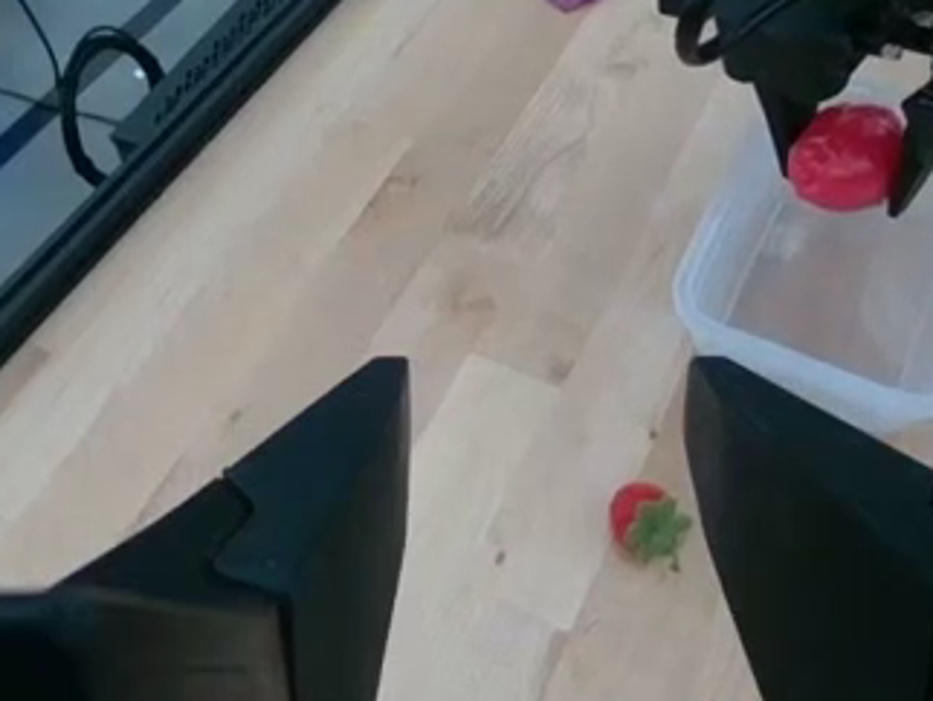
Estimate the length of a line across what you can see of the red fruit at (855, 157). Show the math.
Actual size ≈ 4.4 cm
Edge pixels: (789, 157), (899, 157)
Apparent size = 899 - 789 = 110 px
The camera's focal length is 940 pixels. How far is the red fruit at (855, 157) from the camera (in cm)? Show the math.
Depth = focal length * actual size / apparent size = 940 * 4.4 / 110 = 37.6 cm
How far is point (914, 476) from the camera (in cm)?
7.4
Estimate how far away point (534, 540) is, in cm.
38.0
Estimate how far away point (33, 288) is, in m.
0.47
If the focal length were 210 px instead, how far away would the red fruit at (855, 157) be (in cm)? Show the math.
Depth = focal length * actual size / apparent size = 210 * 4.4 / 110 = 8.4 cm
